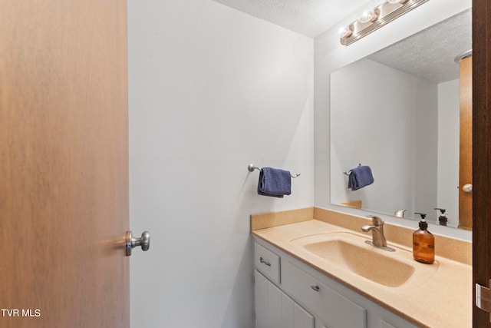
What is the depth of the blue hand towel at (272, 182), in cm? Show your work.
Opposite edges: (258, 182), (291, 182)
Physical size ≈ 22.6 cm
Apparent size = 291 - 258 = 33 px
Focal length ≈ 210 px
Depth = focal length × physical size / apparent size = 210 × 22.6 / 33 = 143.8 cm
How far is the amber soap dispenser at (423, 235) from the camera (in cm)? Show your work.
Opposite edges: (422, 213), (424, 263)
Physical size ≈ 24.0 cm
Apparent size = √((424 - 422)² + (263 - 213)²) = 50 px
Depth = focal length × physical size / apparent size = 210 × 24.0 / 50 = 100.8 cm
